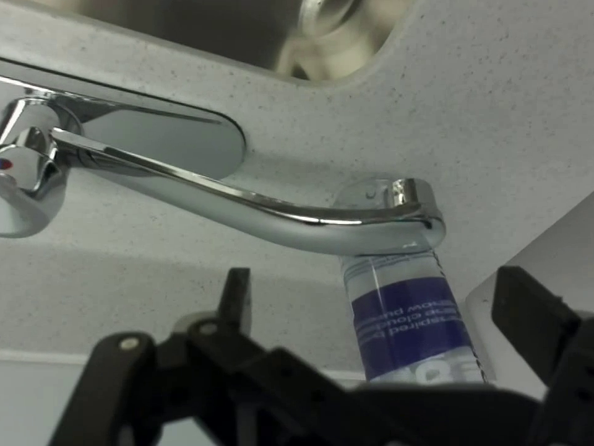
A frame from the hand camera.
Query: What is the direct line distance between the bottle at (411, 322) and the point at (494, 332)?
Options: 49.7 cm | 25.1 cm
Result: 25.1 cm
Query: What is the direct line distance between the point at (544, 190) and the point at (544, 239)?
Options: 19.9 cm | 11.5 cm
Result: 11.5 cm
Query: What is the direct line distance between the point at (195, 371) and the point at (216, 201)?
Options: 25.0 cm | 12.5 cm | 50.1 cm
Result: 12.5 cm
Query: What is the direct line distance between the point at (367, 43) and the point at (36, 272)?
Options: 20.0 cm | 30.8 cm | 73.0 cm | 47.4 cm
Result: 30.8 cm
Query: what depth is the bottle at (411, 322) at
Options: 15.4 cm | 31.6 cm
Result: 31.6 cm
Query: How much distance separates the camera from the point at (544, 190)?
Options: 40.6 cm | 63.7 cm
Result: 40.6 cm
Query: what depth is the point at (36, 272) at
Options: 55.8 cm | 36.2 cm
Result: 36.2 cm
